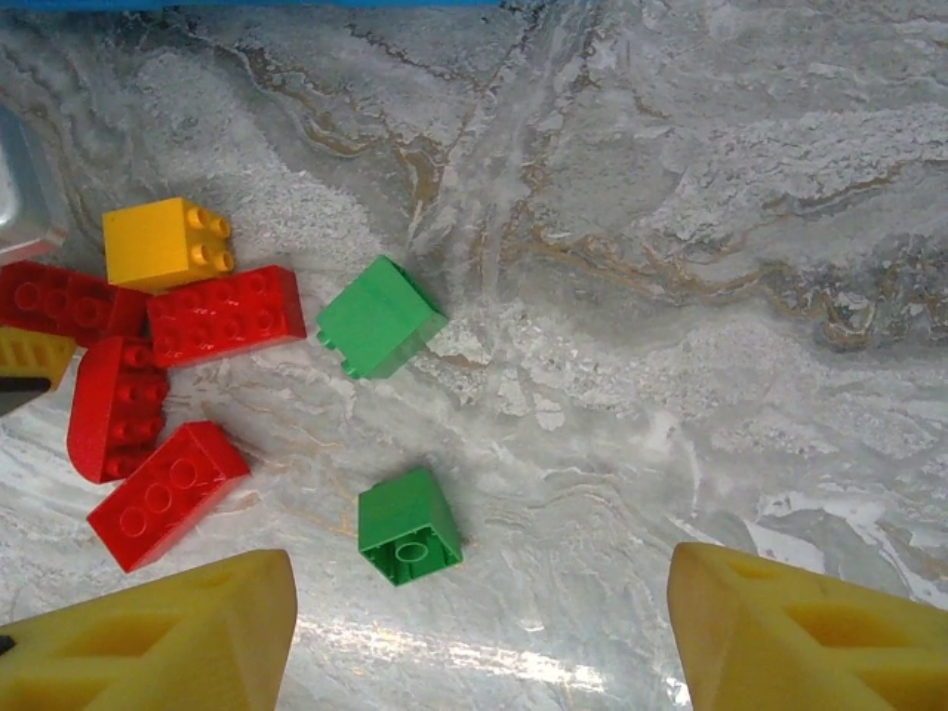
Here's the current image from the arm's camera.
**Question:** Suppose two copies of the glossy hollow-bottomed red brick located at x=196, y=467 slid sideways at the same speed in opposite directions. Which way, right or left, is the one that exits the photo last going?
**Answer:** right

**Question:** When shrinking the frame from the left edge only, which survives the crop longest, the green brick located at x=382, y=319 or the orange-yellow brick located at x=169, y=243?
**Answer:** the green brick

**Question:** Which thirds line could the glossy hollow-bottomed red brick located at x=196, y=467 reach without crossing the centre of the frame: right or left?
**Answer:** left

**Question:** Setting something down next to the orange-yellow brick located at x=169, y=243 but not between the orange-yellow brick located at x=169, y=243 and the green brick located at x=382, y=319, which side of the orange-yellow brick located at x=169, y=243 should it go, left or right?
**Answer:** left

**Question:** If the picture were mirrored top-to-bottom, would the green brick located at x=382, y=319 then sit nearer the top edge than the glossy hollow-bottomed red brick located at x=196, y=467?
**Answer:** no

